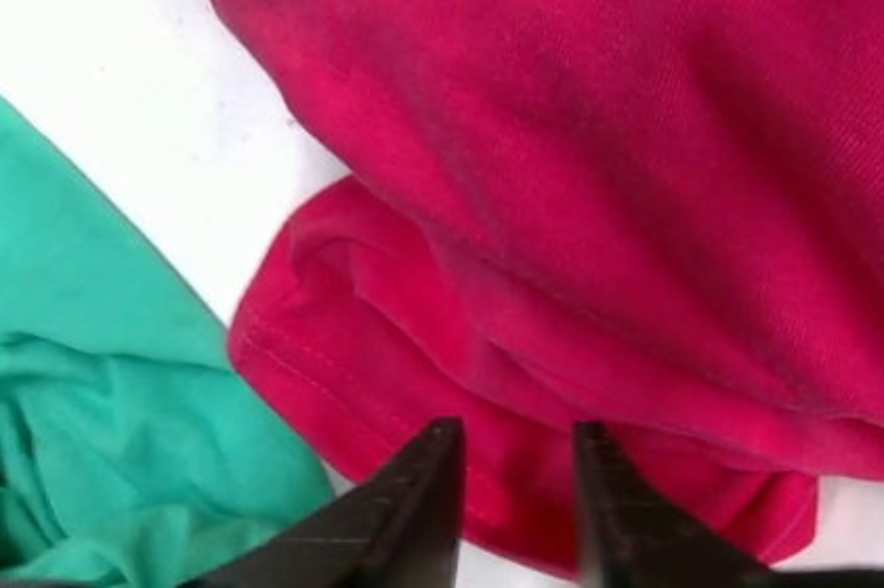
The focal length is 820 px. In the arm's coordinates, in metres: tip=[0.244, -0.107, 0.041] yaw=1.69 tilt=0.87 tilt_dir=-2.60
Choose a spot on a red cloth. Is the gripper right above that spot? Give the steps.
Red cloth: at (777, 152)
Spot straight below the gripper: (528, 429)
Gap right in the picture ≈ 0.053 m
Gap up in the picture ≈ 0.044 m
Picture right, in the arm's axes = (cos(yaw), sin(yaw)) = (cos(1.69), sin(1.69)) = (-0.119, 0.993)
Picture up, in the arm's axes = (-sin(yaw), cos(yaw)) = (-0.993, -0.119)
Move = gap right × picture right + gap up × picture up = 0.053 × (-0.119, 0.993) + 0.044 × (-0.993, -0.119) = (-0.050, 0.047) m
Target = tip + move = (0.244, -0.107) + (-0.050, 0.047) = (0.194, -0.060) m
Length of the move = √((-0.050)² + 0.047²) = 0.069 m
Lined up (within 0.02 m)? 0.069 ≥ 0.02, so no
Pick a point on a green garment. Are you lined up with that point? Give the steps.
Green garment: at (64, 429)
Spot straight below the gripper: (528, 429)
Gap right in the picture ≈ -0.156 m
Gap up in the picture ≈ -0.017 m
Picture right, in the arm's axes = (cos(yaw), sin(yaw)) = (cos(1.69), sin(1.69)) = (-0.119, 0.993)
Picture up, in the arm's axes = (-sin(yaw), cos(yaw)) = (-0.993, -0.119)
Move = gap right × picture right + gap up × picture up = -0.156 × (-0.119, 0.993) + (-0.017) × (-0.993, -0.119) = (0.035, -0.153) m
Target = tip + move = (0.244, -0.107) + (0.035, -0.153) = (0.279, -0.260) m
Length of the move = √(0.035² + (-0.153)²) = 0.157 m
Lined up (within 0.02 m)? 0.157 ≥ 0.02, so no
